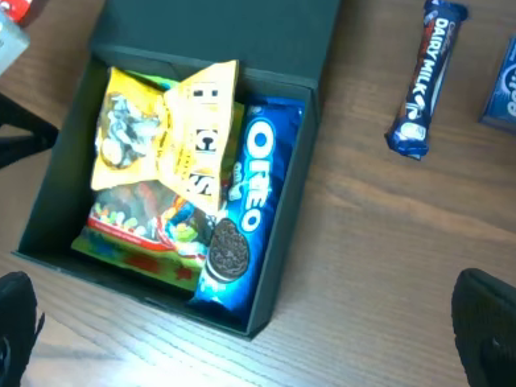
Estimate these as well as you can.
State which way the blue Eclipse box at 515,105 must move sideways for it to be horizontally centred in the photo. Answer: Left.
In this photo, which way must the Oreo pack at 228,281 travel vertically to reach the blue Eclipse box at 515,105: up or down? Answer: Up.
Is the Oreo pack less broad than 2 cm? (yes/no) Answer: No.
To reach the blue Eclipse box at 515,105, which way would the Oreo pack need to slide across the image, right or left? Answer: Right.
